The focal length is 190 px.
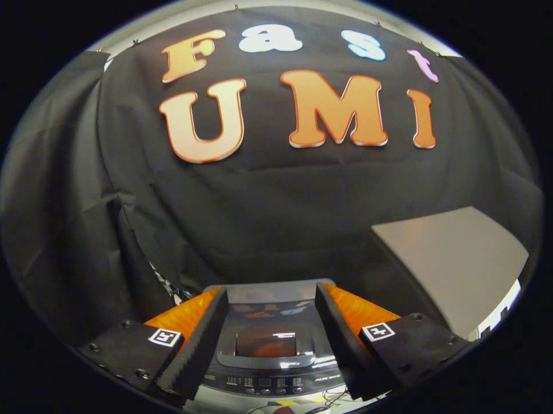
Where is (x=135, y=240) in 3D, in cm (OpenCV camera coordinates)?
(-58.4, 15.1, 61.1)

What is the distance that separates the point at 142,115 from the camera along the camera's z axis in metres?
0.52

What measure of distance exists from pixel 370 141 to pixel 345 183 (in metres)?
0.21

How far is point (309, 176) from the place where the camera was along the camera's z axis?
638 millimetres

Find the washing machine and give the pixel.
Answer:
(268, 345)

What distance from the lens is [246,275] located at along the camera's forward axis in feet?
2.69

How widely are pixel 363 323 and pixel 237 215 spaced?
644mm

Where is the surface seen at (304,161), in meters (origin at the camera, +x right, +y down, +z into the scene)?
(0.095, -0.175, 0.616)

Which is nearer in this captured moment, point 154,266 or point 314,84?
point 314,84

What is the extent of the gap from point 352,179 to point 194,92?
681 millimetres

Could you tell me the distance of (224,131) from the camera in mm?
567

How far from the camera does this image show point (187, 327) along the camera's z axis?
3.00 inches

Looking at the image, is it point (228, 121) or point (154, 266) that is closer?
point (228, 121)

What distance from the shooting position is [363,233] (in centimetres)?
73.6

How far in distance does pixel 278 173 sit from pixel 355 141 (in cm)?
30.8

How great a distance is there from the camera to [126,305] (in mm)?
473

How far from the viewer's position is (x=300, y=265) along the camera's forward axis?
0.80 meters
